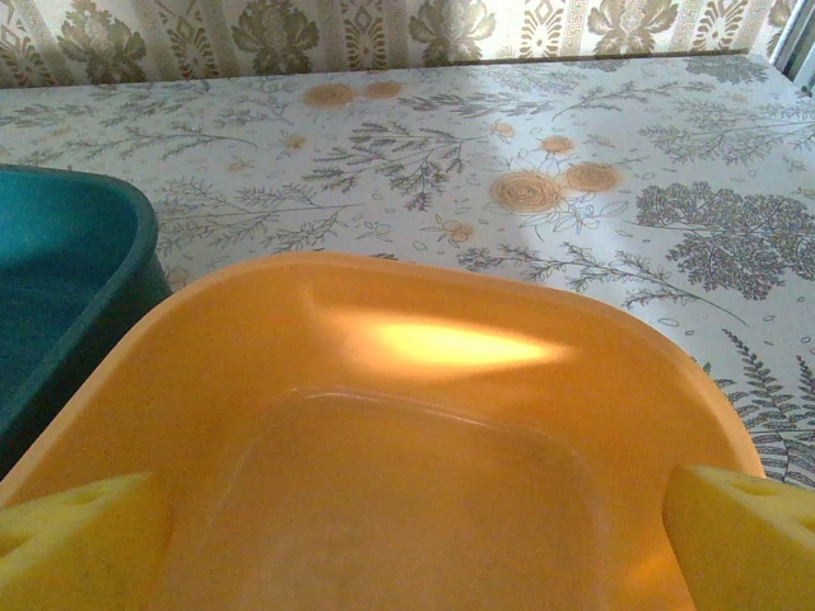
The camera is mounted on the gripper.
> Is there more horizontal room between the teal bin near [80, 270] and the right edge of the photo than between it and the left edge?
yes
> If this picture were projected onto a translucent screen, which side would the teal bin near [80, 270] be on for someone watching from behind it: left or right?
right
